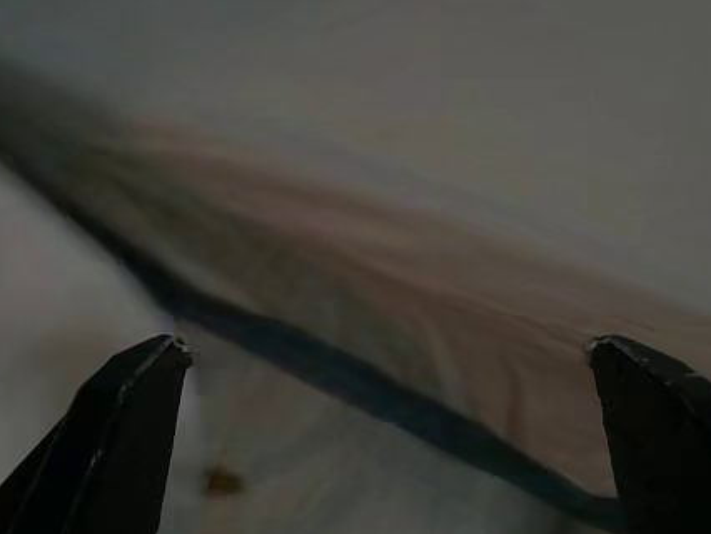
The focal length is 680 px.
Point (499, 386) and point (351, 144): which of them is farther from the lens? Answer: It would be point (499, 386).
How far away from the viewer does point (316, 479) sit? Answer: About 79.7 centimetres.
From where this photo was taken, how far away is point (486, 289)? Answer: I'd estimate 40.4 centimetres.
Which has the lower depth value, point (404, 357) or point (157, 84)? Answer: It looks like point (157, 84) is nearer.
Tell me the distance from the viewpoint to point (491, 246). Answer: It's about 39.1 centimetres away.
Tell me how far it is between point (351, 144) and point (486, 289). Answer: ~12.1 centimetres
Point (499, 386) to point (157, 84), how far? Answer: roughly 31.6 centimetres
